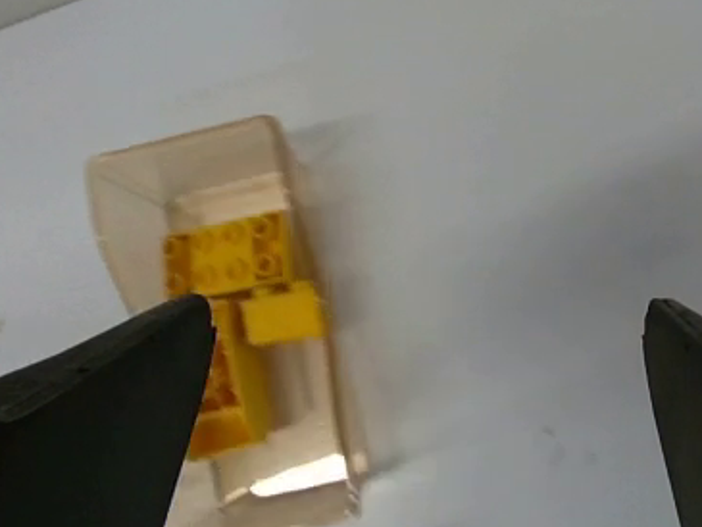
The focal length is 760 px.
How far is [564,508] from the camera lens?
13.11 inches

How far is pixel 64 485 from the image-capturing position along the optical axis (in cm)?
10.3

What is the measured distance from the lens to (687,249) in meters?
0.337

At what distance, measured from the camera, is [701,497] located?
11.1cm

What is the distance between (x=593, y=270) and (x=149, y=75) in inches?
9.40

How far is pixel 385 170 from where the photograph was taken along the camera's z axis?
1.194ft

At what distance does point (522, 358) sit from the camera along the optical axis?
1.128 feet

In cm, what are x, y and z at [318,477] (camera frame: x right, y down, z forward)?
(-1.4, 9.7, 35.2)

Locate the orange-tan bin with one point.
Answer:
(139, 197)

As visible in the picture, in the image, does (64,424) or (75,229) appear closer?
(64,424)

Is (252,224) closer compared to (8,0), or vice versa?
(252,224)

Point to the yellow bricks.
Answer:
[229, 254]

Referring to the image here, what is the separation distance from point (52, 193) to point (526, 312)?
0.237 metres

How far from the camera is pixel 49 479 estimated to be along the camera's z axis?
0.100 metres

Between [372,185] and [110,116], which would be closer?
[372,185]

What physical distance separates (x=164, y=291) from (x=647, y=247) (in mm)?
228

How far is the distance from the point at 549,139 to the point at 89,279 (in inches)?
9.07

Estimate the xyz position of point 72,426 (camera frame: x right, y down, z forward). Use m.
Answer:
(-0.036, 0.021, 0.105)

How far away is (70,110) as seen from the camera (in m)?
0.393
